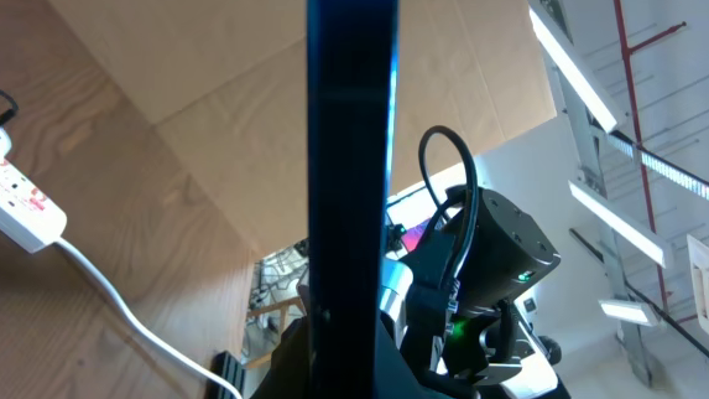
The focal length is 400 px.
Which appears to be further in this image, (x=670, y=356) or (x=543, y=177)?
(x=670, y=356)

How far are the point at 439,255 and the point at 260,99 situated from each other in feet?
2.30

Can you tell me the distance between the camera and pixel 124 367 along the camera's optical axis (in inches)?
19.75

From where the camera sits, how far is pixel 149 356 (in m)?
0.55

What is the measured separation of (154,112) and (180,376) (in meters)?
0.53

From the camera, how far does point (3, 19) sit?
1.917 ft

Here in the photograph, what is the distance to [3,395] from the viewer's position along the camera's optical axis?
0.36 metres

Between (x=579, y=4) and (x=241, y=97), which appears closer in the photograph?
(x=241, y=97)

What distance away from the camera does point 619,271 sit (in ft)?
14.08

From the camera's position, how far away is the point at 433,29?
0.79m

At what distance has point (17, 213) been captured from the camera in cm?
43.0

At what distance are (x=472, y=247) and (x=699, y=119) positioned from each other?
4.19 m

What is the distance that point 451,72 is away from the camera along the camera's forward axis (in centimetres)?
83.7

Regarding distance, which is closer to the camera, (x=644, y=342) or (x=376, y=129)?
(x=376, y=129)

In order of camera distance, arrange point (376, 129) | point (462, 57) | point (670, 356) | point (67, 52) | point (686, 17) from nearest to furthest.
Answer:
1. point (376, 129)
2. point (67, 52)
3. point (462, 57)
4. point (686, 17)
5. point (670, 356)

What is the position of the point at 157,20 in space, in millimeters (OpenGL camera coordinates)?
(-372, 338, -740)

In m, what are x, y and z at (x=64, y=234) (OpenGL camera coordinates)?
(-0.378, -0.046, -0.510)

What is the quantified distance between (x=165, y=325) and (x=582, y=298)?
198.70 inches

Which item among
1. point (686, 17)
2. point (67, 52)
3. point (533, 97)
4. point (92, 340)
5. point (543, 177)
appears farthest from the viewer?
point (543, 177)

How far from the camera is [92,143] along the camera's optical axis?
64.2cm

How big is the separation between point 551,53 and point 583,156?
1.11m

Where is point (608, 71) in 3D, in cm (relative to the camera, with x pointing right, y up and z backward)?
(204.8, 103.7, -326.8)

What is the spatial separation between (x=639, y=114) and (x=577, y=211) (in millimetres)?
1105
